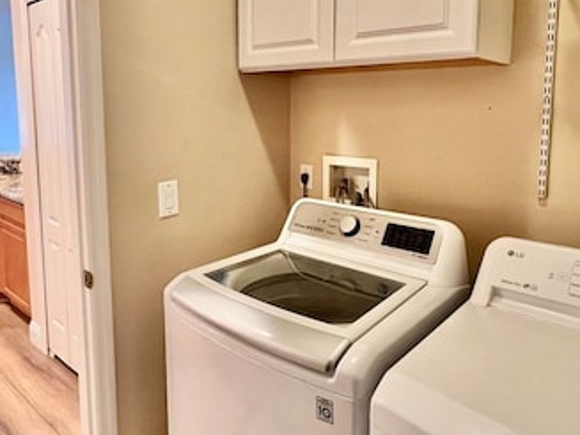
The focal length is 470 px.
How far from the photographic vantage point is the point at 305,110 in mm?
1863

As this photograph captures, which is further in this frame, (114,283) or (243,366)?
(114,283)

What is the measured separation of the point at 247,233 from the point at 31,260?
159 centimetres

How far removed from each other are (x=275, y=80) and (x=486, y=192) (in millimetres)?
885

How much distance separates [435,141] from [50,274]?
214 centimetres

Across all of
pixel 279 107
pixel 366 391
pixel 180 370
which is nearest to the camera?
pixel 366 391

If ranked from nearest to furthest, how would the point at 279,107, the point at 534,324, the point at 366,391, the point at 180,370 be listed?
1. the point at 366,391
2. the point at 534,324
3. the point at 180,370
4. the point at 279,107

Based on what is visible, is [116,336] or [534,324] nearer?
[534,324]

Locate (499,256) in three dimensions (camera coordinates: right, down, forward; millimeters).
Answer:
(528, 87, 1231)

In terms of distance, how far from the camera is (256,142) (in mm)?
1804

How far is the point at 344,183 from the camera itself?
5.94 ft

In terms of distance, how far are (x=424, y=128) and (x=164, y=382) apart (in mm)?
1223

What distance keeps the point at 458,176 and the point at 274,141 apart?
28.6 inches

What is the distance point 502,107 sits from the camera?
138cm

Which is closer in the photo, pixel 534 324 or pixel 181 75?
pixel 534 324

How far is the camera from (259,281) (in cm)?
143

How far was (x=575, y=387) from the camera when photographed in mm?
879

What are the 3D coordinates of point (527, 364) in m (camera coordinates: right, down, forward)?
(0.45, 0.27, 0.95)

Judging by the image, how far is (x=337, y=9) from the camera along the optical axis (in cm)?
133

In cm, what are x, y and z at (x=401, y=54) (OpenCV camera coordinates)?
(30, -45, 123)

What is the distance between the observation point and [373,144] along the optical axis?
169 cm

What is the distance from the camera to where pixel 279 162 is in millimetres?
1918

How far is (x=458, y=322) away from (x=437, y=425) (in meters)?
0.35
